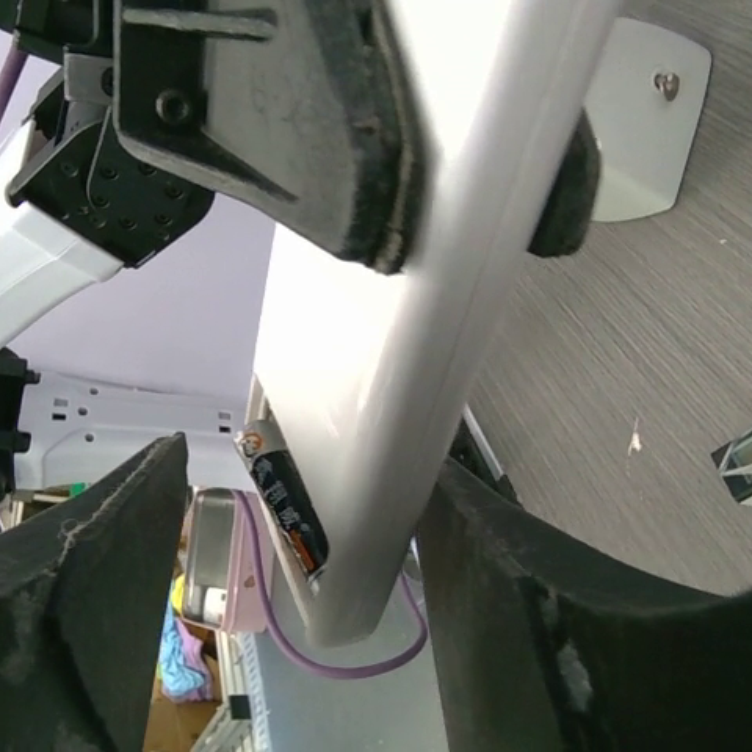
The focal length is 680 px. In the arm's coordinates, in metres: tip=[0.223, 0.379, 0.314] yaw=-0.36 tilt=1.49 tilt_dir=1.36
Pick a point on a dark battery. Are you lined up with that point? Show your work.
Dark battery: pixel (263, 447)
Going straight down, the gripper lands at: (296, 454)
Error right in the image ≈ 0.000 m
Error up in the image ≈ 0.000 m
Image right, in the arm's axes = (cos(yaw), sin(yaw)) = (cos(-0.36), sin(-0.36)) = (0.936, -0.352)
Image up, in the arm's axes = (-sin(yaw), cos(yaw)) = (0.352, 0.936)
Move = error right · image right + error up · image up = 0.000 · (0.936, -0.352) + 0.000 · (0.352, 0.936) = (0.000, 0.000) m
New position = tip + move = (0.223, 0.379) + (0.000, 0.000) = (0.223, 0.379) m
Distance to move = √(0.000² + 0.000²) = 0.000 m
Lined up (within 0.02 m)? 0.000 < 0.02, so yes
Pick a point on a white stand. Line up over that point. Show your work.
White stand: pixel (650, 79)
Going straight down, the gripper lands at: (296, 454)
Error right in the image ≈ -0.009 m, after correcting for the viewing angle (in raw pixels, the point is right of the landing spot)
Error up in the image ≈ 0.297 m
Image right, in the arm's axes = (cos(yaw), sin(yaw)) = (cos(-0.36), sin(-0.36)) = (0.936, -0.352)
Image up, in the arm's axes = (-sin(yaw), cos(yaw)) = (0.352, 0.936)
Move = error right · image right + error up · image up = -0.009 · (0.936, -0.352) + 0.297 · (0.352, 0.936) = (0.096, 0.281) m
New position = tip + move = (0.223, 0.379) + (0.096, 0.281) = (0.319, 0.660) m
Distance to move = √(0.096² + 0.281²) = 0.297 m
Lined up before the move (within 0.02 m)? 0.297 ≥ 0.02, so no
